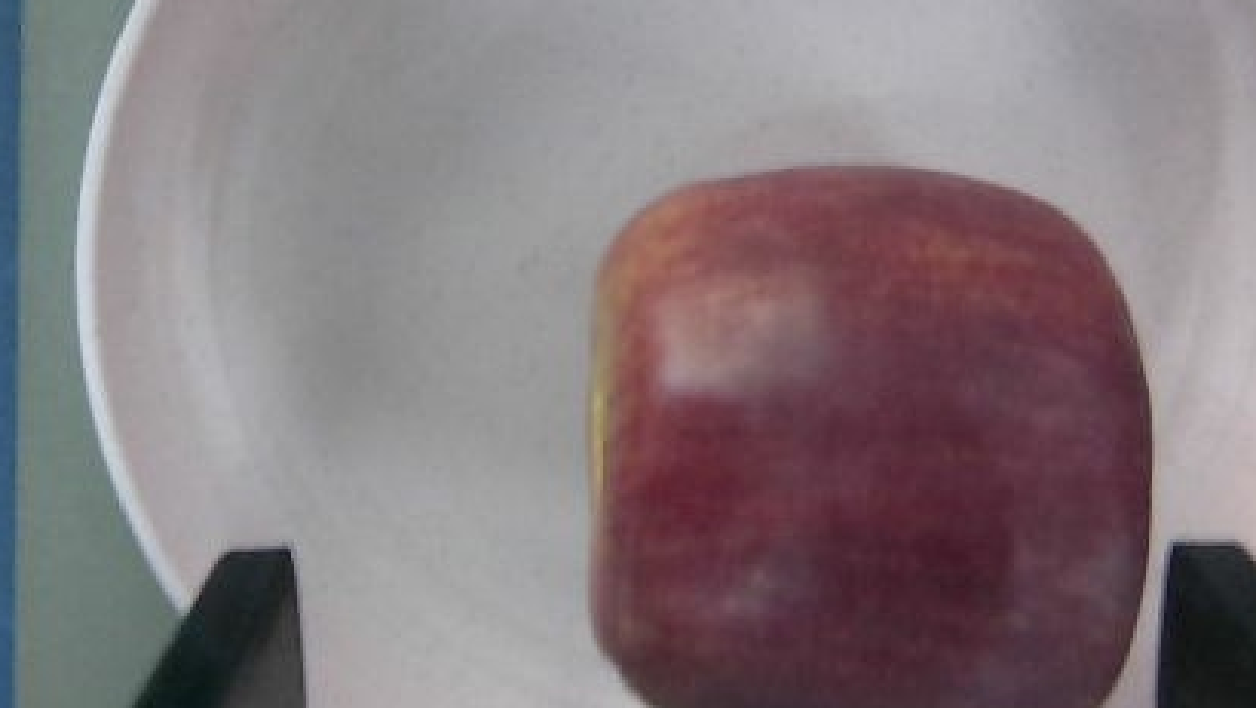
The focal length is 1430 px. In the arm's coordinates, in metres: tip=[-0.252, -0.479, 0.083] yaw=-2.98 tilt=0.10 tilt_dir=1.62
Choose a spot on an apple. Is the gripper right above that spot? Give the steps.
Apple: pixel (874, 396)
Going straight down, the gripper lands at: (725, 587)
Offset right in the image ≈ 0.017 m
Offset up in the image ≈ 0.021 m
Image right, in the arm's axes = (cos(yaw), sin(yaw)) = (cos(-2.98), sin(-2.98)) = (-0.987, -0.161)
Image up, in the arm's axes = (-sin(yaw), cos(yaw)) = (0.161, -0.987)
Move = offset right × image right + offset up × image up = 0.017 × (-0.987, -0.161) + 0.021 × (0.161, -0.987) = (-0.013, -0.023) m
Goal = tip + move = (-0.252, -0.479) + (-0.013, -0.023) = (-0.265, -0.502) m
Length of the move = √((-0.013)² + (-0.023)²) = 0.026 m
Lined up (within 0.02 m)? 0.026 ≥ 0.02, so no
